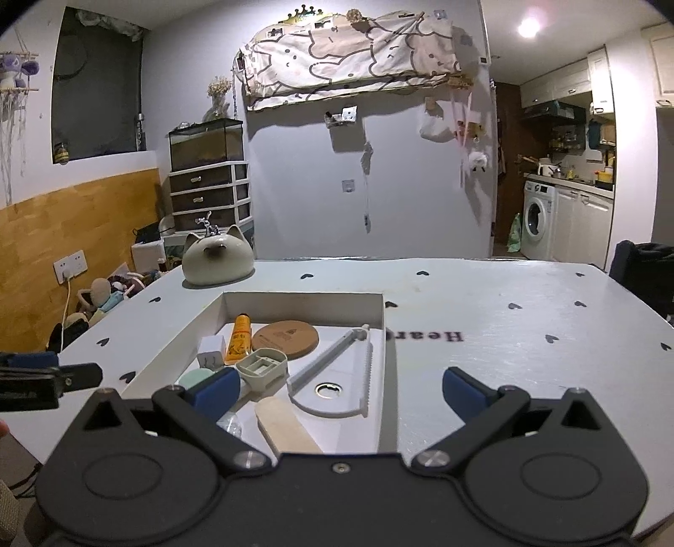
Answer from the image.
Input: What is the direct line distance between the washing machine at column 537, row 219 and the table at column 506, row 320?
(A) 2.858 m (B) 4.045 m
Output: A
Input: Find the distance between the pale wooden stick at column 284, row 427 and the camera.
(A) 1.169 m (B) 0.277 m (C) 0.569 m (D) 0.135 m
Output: B
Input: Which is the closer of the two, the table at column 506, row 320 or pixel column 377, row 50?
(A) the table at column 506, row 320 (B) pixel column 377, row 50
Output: A
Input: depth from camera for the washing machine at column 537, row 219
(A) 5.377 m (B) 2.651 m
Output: B
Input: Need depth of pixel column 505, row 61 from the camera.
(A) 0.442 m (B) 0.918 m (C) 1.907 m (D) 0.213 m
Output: C
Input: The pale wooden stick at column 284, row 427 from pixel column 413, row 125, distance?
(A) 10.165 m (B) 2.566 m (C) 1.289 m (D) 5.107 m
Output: C
